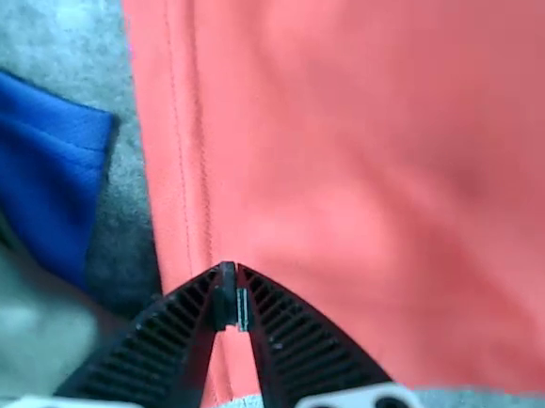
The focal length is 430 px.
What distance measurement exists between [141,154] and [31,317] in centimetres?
5.8

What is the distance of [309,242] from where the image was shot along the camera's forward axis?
158 mm

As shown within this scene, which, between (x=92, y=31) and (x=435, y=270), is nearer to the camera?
(x=92, y=31)

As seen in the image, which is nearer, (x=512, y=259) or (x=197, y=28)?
(x=197, y=28)

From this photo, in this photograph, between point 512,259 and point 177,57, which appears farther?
point 512,259

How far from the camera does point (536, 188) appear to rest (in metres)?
0.154

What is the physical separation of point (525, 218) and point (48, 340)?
160mm

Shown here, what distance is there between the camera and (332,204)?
0.503 ft

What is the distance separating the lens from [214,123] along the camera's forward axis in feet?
0.442

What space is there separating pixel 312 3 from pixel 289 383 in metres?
0.101

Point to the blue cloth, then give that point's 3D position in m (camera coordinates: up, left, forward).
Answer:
[28,192], at (0.004, 0.078, 0.133)

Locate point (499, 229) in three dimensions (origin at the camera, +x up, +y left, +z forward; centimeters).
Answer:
(-1.0, -8.3, 16.3)

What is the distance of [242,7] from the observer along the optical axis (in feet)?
0.403

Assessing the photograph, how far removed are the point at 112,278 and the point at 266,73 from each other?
9.1 centimetres

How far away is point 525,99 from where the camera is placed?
5.46 inches

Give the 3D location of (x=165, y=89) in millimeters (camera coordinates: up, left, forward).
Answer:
(35, 33, 129)

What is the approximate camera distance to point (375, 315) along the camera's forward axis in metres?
0.173

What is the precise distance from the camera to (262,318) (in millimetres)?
101
